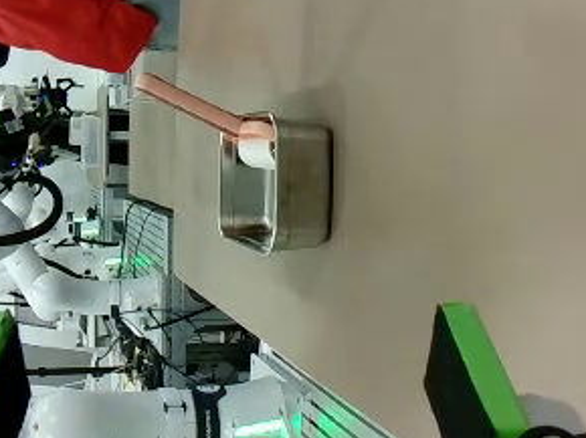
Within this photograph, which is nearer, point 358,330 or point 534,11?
point 534,11

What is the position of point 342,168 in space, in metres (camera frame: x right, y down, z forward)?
(0.042, -0.042, 0.622)

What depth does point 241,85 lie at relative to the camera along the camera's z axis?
89.7cm

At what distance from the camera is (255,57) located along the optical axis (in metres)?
0.840

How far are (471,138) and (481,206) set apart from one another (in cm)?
4.4

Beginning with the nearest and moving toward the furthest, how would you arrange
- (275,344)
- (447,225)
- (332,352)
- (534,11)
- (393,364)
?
(534,11)
(447,225)
(393,364)
(332,352)
(275,344)

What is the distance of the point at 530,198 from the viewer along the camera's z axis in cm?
39.5

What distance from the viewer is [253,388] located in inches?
44.64

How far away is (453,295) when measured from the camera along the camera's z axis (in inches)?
18.25

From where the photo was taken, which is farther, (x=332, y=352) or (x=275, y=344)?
(x=275, y=344)

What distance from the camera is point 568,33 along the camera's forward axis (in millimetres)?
357

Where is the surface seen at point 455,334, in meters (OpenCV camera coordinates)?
(0.033, 0.024, 0.148)

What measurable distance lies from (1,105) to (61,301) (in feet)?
3.244

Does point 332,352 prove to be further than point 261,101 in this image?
No

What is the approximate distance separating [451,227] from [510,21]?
137 millimetres

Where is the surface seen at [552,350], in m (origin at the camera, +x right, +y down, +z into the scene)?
(0.139, 0.072, 0.374)

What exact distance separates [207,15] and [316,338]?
587 mm

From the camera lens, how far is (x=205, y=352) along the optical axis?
2359 millimetres

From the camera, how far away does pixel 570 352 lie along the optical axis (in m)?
0.360

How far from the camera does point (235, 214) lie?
0.781 m

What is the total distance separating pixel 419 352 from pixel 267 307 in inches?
12.39

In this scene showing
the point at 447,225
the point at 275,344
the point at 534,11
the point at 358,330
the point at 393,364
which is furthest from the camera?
the point at 275,344

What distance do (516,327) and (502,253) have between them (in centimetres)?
4.5
